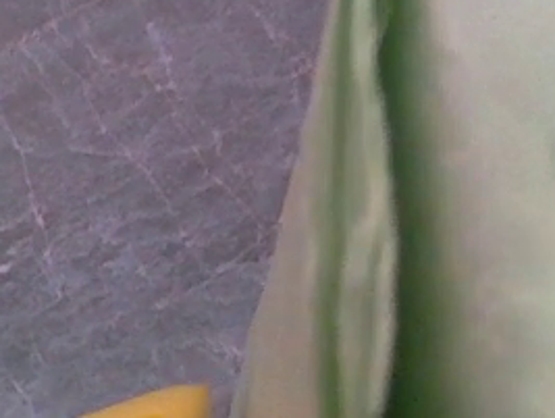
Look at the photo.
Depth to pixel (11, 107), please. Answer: 0.141 meters
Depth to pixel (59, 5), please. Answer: 0.151 meters
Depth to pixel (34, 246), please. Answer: 0.132 meters
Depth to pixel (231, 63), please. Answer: 0.149 meters
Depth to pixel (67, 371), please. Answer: 0.126 meters
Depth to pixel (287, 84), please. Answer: 0.149 meters
